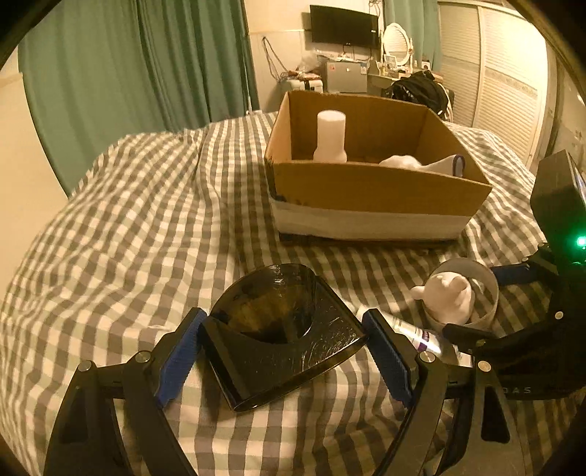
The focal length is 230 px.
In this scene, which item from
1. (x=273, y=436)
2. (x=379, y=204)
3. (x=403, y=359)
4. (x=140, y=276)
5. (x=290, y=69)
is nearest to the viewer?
(x=403, y=359)

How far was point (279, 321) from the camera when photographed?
9.1 centimetres

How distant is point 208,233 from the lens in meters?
0.21

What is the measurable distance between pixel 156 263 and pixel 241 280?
0.10 m

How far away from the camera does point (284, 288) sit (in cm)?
9.9

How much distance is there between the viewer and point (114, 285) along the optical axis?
13.0 cm

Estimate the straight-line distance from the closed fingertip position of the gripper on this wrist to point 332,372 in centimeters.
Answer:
5.5

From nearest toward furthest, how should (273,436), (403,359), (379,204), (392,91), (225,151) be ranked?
(403,359) < (273,436) < (379,204) < (225,151) < (392,91)

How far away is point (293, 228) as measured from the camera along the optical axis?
0.22 m

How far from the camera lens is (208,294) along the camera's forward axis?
6.35 inches

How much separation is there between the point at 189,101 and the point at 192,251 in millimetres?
2181

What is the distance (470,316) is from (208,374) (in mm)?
219

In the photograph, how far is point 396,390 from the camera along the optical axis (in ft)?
0.21

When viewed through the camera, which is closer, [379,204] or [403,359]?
[403,359]

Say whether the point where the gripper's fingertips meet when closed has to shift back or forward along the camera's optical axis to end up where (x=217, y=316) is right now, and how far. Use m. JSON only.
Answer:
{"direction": "back", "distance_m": 0.037}

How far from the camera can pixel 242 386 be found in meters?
0.07

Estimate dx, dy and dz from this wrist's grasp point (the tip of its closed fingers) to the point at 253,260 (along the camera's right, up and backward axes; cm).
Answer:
(-3.1, 2.5, -9.5)

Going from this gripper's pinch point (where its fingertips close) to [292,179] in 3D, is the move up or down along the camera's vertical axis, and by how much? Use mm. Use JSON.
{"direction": "up", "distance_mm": 89}

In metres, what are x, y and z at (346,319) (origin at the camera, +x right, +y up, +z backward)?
(0.028, -0.031, -0.096)

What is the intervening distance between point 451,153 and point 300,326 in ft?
0.91

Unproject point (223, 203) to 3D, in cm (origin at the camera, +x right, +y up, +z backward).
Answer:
(-7.1, 5.6, -25.6)

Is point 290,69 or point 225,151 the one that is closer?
point 225,151

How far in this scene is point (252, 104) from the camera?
71.97 inches

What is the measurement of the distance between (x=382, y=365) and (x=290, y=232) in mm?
163

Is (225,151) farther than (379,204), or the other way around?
(225,151)

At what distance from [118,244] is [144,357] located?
0.431 ft

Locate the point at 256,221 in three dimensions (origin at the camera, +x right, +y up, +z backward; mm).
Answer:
(-32, 35, -262)
